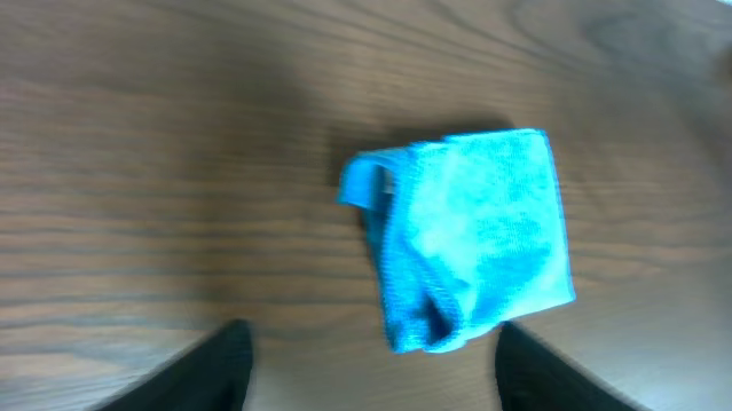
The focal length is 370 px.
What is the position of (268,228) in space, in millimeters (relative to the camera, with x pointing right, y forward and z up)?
(-56, 216, -13)

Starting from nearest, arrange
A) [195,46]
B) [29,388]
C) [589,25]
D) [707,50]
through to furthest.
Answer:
1. [29,388]
2. [195,46]
3. [589,25]
4. [707,50]

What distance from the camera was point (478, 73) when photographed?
1.003ft

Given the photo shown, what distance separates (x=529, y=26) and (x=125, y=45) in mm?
327

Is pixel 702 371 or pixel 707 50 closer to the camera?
pixel 702 371

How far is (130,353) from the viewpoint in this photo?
7.06 inches

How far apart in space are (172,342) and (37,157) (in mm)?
111

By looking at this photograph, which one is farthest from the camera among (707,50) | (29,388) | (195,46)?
(707,50)

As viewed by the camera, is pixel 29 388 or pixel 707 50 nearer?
pixel 29 388

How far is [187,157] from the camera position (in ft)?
0.68

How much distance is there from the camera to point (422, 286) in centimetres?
20.9

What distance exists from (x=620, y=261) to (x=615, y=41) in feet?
0.79

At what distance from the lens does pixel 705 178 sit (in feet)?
1.37

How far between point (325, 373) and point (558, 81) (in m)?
0.32

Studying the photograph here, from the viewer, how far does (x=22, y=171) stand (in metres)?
0.18

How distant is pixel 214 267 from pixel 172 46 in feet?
0.42

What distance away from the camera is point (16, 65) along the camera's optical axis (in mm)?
183

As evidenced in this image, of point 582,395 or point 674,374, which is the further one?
point 674,374

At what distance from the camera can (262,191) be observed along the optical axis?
0.22m

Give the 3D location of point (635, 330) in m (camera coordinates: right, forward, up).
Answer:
(0.239, 0.324, -0.111)

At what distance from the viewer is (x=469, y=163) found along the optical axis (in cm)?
23.1

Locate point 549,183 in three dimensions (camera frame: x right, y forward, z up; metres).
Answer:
(0.126, 0.253, 0.015)

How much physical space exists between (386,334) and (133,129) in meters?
0.19
